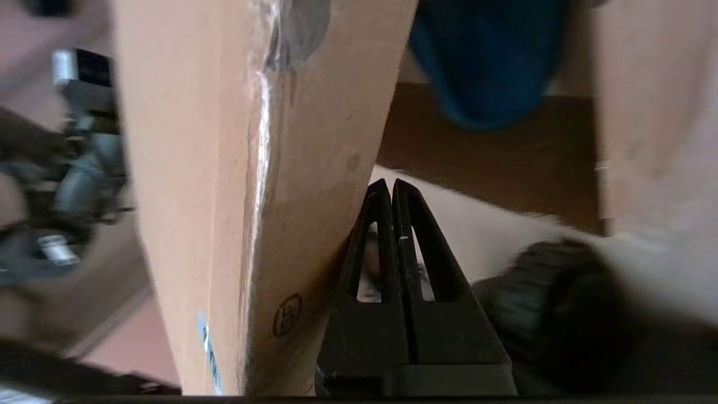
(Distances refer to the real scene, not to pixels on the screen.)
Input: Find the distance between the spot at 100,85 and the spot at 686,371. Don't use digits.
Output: Five hundred ninety-eight millimetres.
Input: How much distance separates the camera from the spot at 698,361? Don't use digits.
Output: Three hundred twenty-four millimetres.
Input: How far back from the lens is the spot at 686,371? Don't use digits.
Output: Three hundred twenty-two millimetres.
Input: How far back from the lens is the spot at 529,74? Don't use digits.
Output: Two hundred fifty-eight millimetres.
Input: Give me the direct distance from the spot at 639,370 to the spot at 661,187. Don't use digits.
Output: Two hundred five millimetres.
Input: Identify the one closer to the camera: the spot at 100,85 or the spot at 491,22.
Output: The spot at 491,22.
